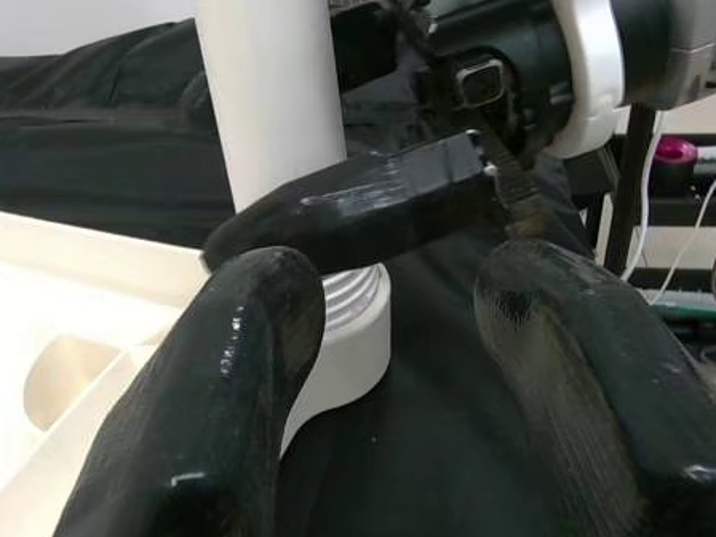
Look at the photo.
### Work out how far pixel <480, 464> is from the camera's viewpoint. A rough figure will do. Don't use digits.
two hundred fourteen millimetres

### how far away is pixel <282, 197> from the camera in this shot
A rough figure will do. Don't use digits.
one hundred forty-seven millimetres

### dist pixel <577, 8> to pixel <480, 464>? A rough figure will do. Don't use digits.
one hundred forty millimetres

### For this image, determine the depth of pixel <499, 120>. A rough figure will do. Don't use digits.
one hundred sixty-eight millimetres

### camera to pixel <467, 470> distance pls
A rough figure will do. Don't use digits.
two hundred twelve millimetres

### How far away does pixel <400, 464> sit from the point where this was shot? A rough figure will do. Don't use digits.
two hundred seventeen millimetres

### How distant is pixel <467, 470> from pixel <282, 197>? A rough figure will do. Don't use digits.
one hundred sixteen millimetres

